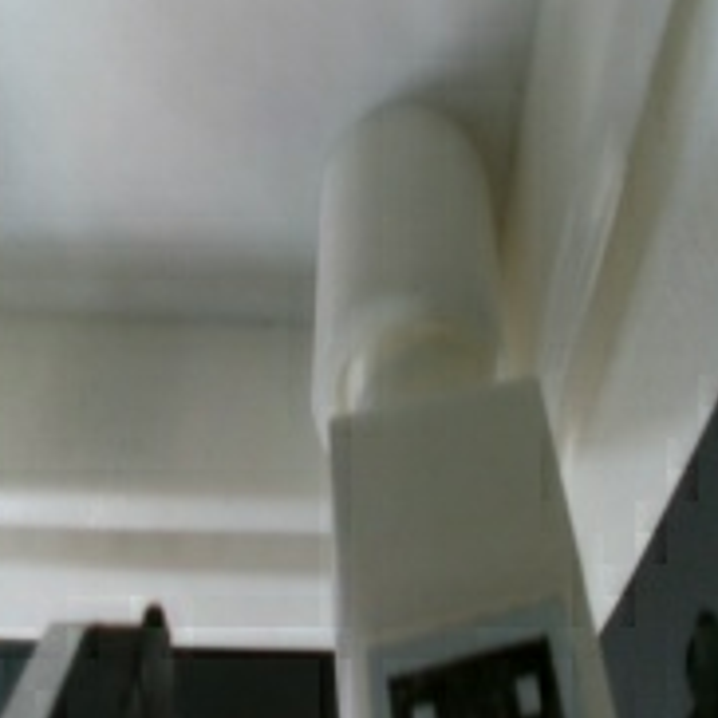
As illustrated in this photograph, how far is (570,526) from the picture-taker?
0.272 feet

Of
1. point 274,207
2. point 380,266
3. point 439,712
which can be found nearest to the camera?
point 439,712

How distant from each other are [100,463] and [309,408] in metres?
0.041

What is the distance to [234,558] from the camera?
0.430 feet

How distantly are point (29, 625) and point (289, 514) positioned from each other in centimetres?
6.3

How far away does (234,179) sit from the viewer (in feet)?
0.393

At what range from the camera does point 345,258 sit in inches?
4.07

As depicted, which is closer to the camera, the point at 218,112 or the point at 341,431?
the point at 341,431

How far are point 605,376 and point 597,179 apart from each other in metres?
0.024

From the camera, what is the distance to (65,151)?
0.118 meters

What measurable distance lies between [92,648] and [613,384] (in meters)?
0.081

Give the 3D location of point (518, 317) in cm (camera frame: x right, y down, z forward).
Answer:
(3.0, -0.4, 11.4)

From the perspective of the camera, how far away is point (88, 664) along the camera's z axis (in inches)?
3.04

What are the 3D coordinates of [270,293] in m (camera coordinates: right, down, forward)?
(-0.019, -0.008, 0.133)

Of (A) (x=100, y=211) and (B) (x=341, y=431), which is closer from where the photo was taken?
(B) (x=341, y=431)

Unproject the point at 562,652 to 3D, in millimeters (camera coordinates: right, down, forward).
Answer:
(25, 21, 77)

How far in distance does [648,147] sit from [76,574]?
0.116 metres

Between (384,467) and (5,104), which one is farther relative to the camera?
(5,104)

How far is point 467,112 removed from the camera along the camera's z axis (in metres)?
0.111

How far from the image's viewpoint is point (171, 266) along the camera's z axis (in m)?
0.131

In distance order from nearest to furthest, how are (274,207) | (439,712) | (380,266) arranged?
(439,712), (380,266), (274,207)

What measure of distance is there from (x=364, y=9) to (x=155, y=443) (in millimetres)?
64

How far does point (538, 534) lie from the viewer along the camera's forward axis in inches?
3.25
